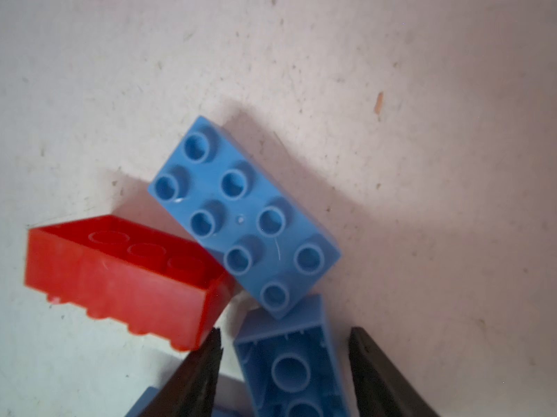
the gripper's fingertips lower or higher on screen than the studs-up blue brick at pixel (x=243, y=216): lower
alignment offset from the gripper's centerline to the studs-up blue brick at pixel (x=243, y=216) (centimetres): left: 1.2 / up: 4.9
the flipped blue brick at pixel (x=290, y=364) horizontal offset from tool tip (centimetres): right: 0.4
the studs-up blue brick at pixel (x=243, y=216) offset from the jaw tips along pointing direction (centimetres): 0.9
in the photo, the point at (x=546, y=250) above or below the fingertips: above
